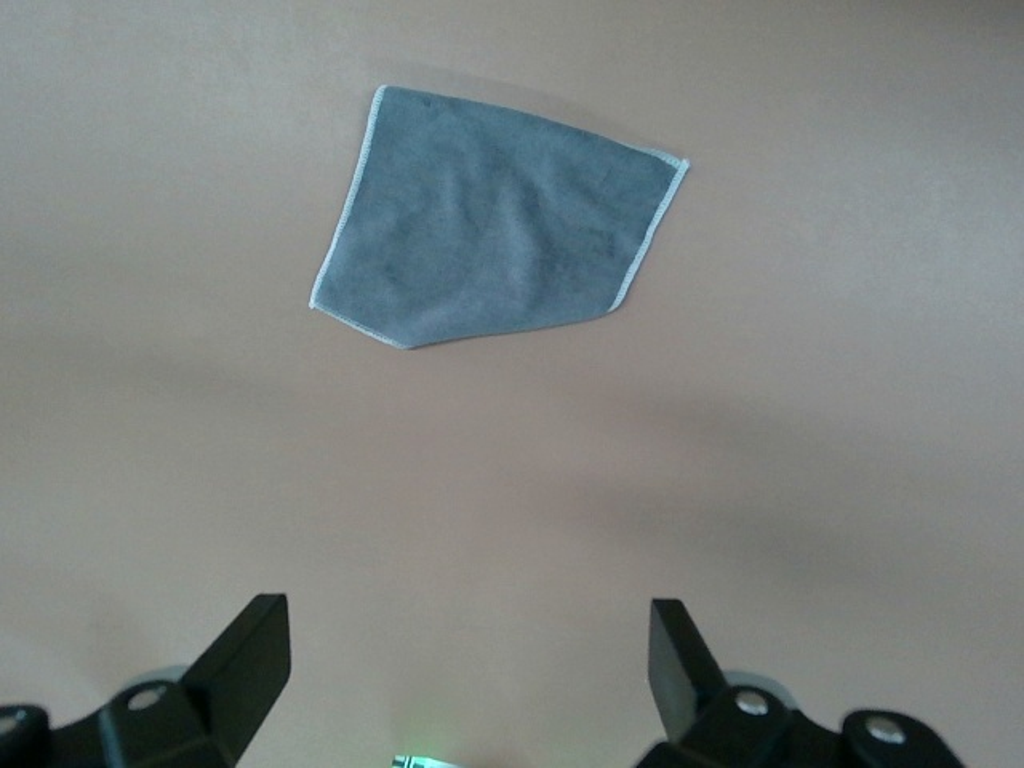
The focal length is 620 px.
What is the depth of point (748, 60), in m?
0.474
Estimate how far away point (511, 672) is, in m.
0.608
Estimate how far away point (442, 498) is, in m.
0.567
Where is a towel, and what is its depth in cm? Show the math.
Location: (492, 220)
Edge pixels: (347, 197), (633, 279)
Span in pixels = sqrt((633 - 347)**2 + (279 - 197)**2) = 298 px
Real span ~ 24.5 cm
Depth = focal length * real span / span in pixels = 620 * 24.5 / 298 = 51.0 cm
